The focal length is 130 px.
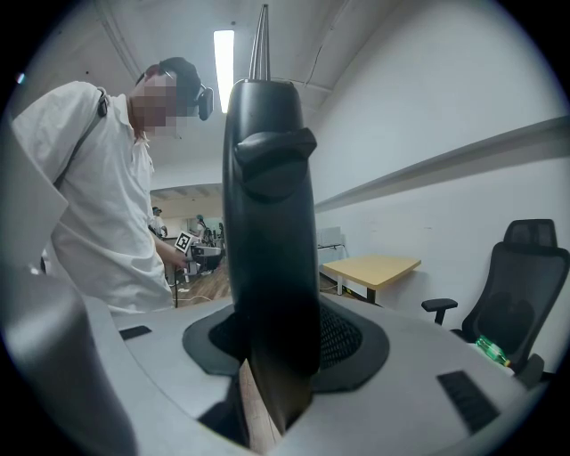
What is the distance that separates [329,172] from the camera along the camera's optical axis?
197.6 cm

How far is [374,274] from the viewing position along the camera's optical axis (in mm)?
681

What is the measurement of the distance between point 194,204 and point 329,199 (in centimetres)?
423.3

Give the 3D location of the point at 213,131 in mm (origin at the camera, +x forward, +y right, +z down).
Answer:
(2151, -1445, -1905)

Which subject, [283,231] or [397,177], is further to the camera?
[397,177]

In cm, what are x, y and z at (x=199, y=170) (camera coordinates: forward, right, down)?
(238.7, -180.3, -117.0)

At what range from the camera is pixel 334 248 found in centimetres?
160.0

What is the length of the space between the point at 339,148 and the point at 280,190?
6.706ft

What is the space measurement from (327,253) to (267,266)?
5.284 feet

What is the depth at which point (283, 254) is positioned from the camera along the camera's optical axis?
6.8cm

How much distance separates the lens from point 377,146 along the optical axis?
3.478 ft

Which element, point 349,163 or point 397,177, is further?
point 349,163

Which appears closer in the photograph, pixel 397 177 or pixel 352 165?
pixel 397 177

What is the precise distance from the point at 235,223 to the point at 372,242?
1.530 meters

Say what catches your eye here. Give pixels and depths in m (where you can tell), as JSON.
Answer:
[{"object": "wooden desk", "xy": [369, 266], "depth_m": 0.843}, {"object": "black office chair", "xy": [525, 286]}]

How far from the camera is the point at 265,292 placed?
0.223 feet

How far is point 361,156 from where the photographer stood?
129.2 cm

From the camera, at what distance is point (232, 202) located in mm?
75
